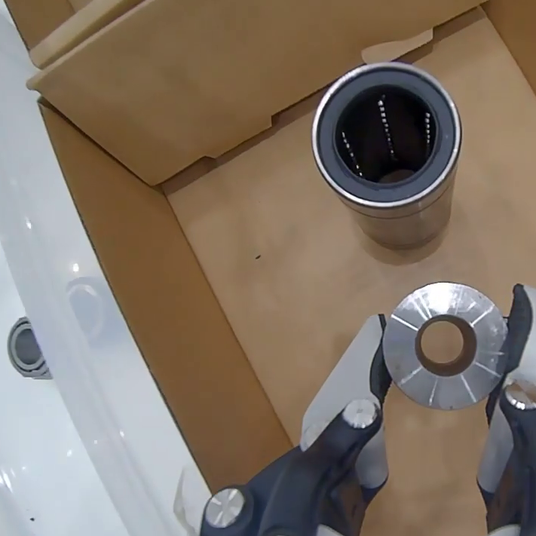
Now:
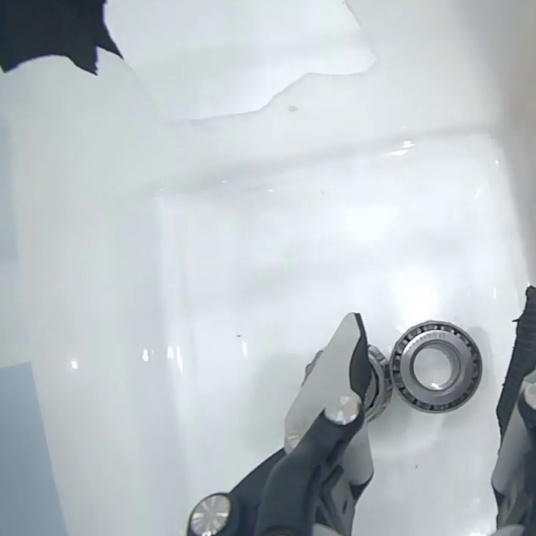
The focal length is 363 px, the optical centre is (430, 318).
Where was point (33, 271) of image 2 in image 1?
out of view
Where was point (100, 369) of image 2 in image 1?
out of view
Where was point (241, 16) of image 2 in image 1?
out of view
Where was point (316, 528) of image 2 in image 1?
on the gripper
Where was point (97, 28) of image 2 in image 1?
out of view
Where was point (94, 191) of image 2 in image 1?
out of view
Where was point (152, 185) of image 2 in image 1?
out of view
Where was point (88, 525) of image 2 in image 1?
out of view
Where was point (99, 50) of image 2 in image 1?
out of view
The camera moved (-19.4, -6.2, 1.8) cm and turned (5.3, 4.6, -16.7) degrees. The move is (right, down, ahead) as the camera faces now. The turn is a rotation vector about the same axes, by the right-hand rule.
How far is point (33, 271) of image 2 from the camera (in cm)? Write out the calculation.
Same point in image 1: out of view, so can't triangulate
Depth ≈ 15.6 cm
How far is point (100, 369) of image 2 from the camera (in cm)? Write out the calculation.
Same point in image 1: out of view, so can't triangulate
Depth ≈ 15.6 cm
